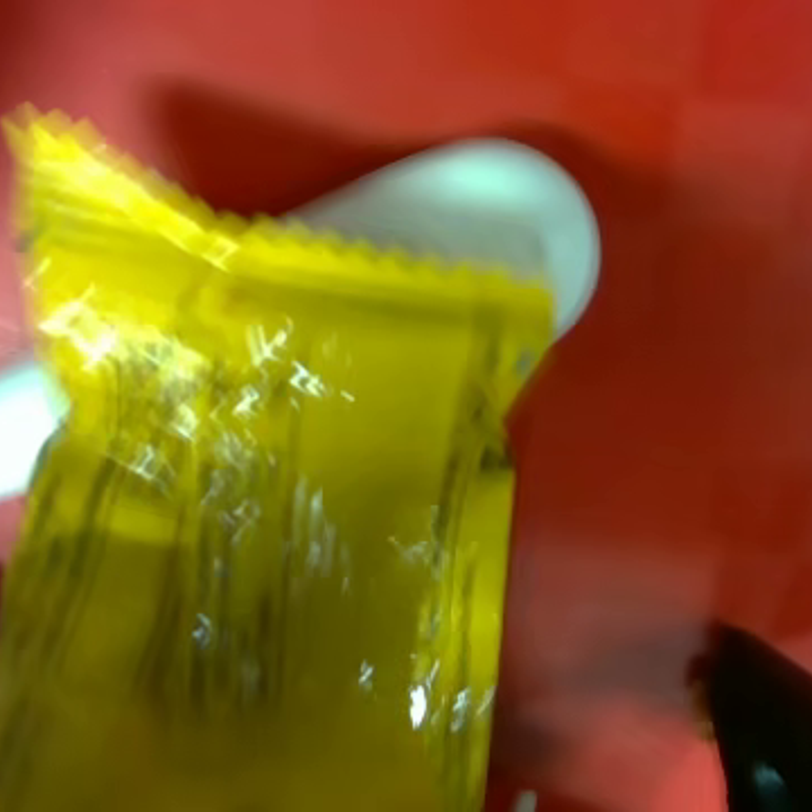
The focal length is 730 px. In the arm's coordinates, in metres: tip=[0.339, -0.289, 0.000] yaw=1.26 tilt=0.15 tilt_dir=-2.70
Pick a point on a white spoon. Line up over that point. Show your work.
White spoon: pixel (474, 201)
Where the gripper would land: (463, 648)
Error right in the image ≈ 0.001 m
Error up in the image ≈ 0.058 m
Image right, in the arm's axes = (cos(yaw), sin(yaw)) = (cos(1.26), sin(1.26)) = (0.306, 0.952)
Image up, in the arm's axes = (-sin(yaw), cos(yaw)) = (-0.952, 0.306)
Move = error right × image right + error up × image up = 0.001 × (0.306, 0.952) + 0.058 × (-0.952, 0.306) = (-0.055, 0.019) m
New position = tip + move = (0.339, -0.289) + (-0.055, 0.019) = (0.284, -0.270) m
Distance to move = √((-0.055)² + 0.019²) = 0.058 m
Already lined up (within 0.02 m)? 0.058 ≥ 0.02, so no
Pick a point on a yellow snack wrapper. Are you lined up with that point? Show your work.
Yellow snack wrapper: pixel (244, 662)
Where the gripper would land: (463, 648)
Error right in the image ≈ -0.018 m
Error up in the image ≈ 0.019 m
Image right, in the arm's axes = (cos(yaw), sin(yaw)) = (cos(1.26), sin(1.26)) = (0.306, 0.952)
Image up, in the arm's axes = (-sin(yaw), cos(yaw)) = (-0.952, 0.306)
Move = error right × image right + error up × image up = -0.018 × (0.306, 0.952) + 0.019 × (-0.952, 0.306) = (-0.024, -0.011) m
New position = tip + move = (0.339, -0.289) + (-0.024, -0.011) = (0.315, -0.300) m
Distance to move = √((-0.024)² + (-0.011)²) = 0.026 m
Lined up (within 0.02 m)? 0.026 ≥ 0.02, so no
